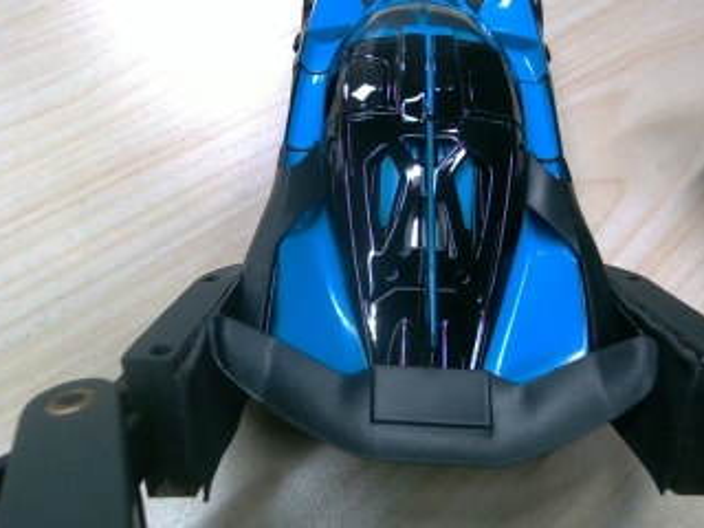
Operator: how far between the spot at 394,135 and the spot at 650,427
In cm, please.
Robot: 6 cm.
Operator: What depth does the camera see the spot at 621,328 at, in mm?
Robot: 73 mm.
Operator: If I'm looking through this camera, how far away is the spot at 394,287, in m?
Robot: 0.07 m.
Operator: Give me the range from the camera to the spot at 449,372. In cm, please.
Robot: 6 cm.
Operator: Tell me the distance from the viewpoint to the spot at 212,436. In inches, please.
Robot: 3 in.
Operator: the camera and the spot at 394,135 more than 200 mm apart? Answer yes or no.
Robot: No.
